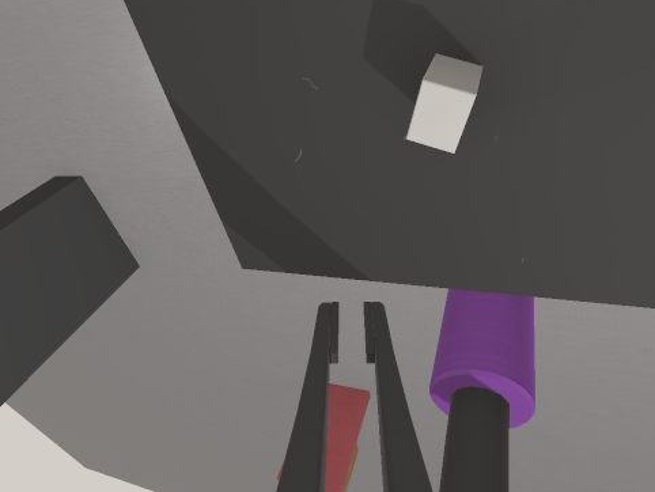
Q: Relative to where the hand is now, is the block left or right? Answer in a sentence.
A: Compared with the jaws, the block is off to the right.
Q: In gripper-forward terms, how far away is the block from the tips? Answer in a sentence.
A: Along the gripper's pointing direction, the block lies ahead of the fingertips by 0.113 m.
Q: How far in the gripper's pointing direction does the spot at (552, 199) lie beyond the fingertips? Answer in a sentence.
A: The spot at (552, 199) lies ahead of the gripper tips, along the gripper axis, by 0.141 m.
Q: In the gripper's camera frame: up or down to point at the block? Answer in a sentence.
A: In the camera picture, the jaws need to travel toward the block by going up.
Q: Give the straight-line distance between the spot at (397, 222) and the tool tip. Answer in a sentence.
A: The spot at (397, 222) is located 0.192 m from the end effector's fingertips.
